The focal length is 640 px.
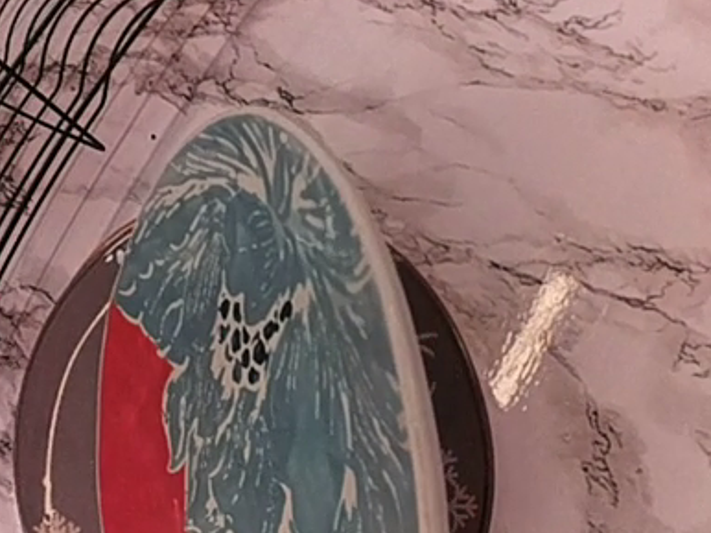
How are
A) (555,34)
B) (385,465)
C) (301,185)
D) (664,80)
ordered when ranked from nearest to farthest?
1. (385,465)
2. (301,185)
3. (664,80)
4. (555,34)

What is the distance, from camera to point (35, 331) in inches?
13.06

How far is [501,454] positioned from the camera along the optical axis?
244 mm

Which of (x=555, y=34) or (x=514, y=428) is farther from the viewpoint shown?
(x=555, y=34)

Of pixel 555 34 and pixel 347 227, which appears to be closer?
pixel 347 227

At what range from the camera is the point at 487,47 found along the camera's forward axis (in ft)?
0.995

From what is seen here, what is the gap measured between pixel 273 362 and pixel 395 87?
0.627 ft

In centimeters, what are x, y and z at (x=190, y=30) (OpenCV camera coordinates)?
(-10.4, -14.5, 36.7)

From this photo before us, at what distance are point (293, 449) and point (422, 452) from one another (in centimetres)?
6.7

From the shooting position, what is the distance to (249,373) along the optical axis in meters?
0.175

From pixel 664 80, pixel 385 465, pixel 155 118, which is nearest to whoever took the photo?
pixel 385 465

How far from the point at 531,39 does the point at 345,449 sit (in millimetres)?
245

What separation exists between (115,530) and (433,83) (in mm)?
250

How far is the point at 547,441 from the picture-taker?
9.45 inches

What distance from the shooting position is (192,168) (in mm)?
192

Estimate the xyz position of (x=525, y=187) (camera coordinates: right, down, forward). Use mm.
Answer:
(76, -36, 275)

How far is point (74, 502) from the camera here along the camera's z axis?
0.242 m

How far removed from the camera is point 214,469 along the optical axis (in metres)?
0.189

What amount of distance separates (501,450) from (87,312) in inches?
7.25

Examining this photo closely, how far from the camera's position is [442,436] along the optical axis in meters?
0.201

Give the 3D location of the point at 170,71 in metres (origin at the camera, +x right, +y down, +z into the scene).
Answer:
(-0.113, -0.117, 0.361)

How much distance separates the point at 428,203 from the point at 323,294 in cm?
15.8

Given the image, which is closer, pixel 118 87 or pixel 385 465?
pixel 385 465
